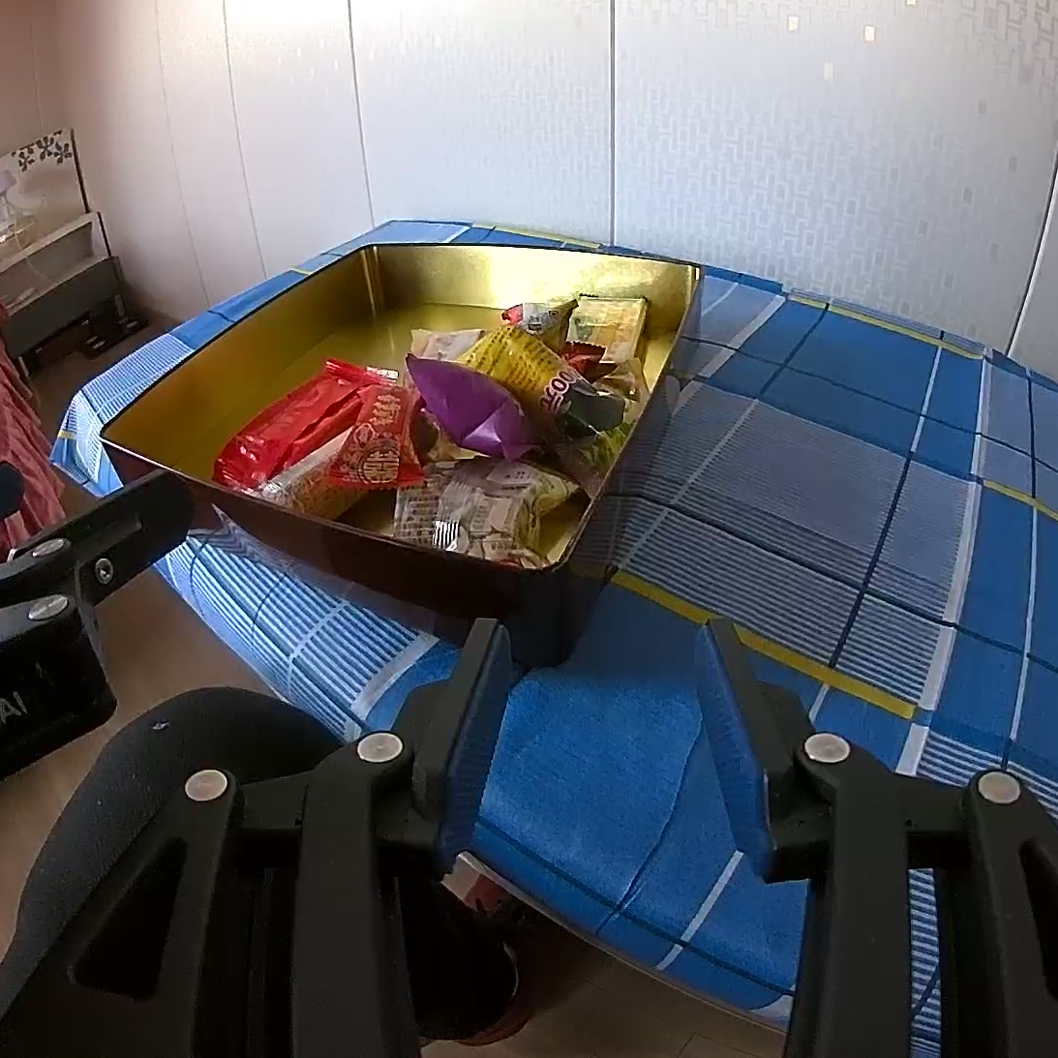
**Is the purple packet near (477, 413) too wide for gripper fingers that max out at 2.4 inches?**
no

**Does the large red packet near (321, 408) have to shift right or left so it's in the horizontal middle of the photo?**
right

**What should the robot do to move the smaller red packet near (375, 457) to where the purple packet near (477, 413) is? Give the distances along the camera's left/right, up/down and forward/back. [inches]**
right: 1.4 inches, up: 0.7 inches, forward: 0.7 inches

